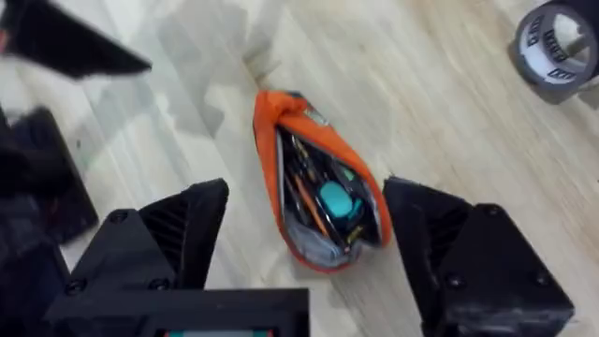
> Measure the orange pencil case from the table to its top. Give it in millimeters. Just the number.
98
